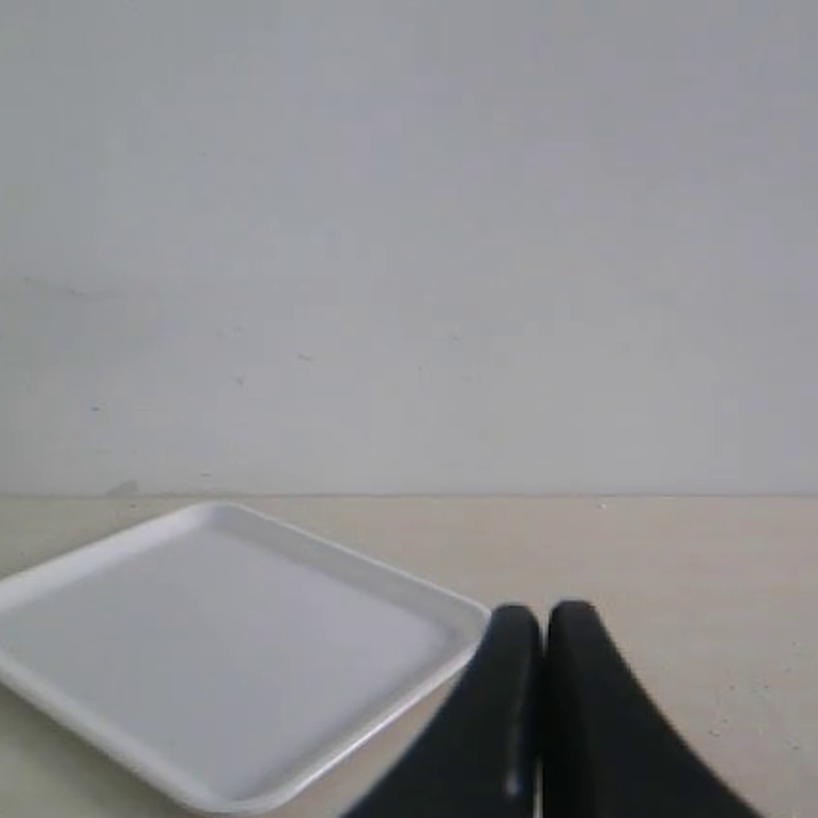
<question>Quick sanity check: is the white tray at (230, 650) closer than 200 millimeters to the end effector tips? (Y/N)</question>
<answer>N</answer>
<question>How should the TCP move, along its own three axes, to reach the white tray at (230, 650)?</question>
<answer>left: 167 millimeters / down: 222 millimeters / forward: 333 millimeters</answer>
